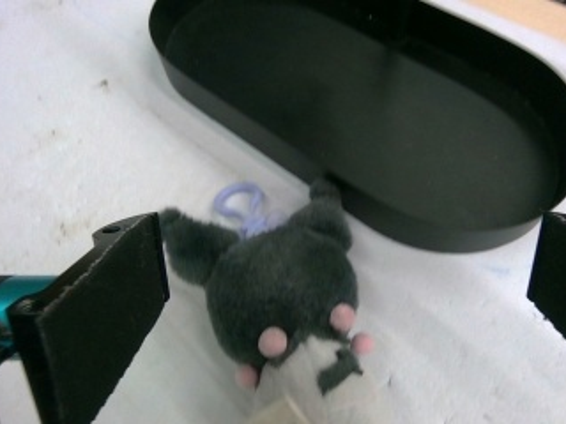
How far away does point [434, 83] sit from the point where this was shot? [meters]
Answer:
0.259
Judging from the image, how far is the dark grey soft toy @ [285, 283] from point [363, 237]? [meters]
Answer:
0.078
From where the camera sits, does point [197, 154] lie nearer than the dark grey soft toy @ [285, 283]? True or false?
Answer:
False.
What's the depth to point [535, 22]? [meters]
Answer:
0.314
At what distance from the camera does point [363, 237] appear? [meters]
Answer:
0.209
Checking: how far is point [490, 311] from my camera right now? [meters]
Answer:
0.185
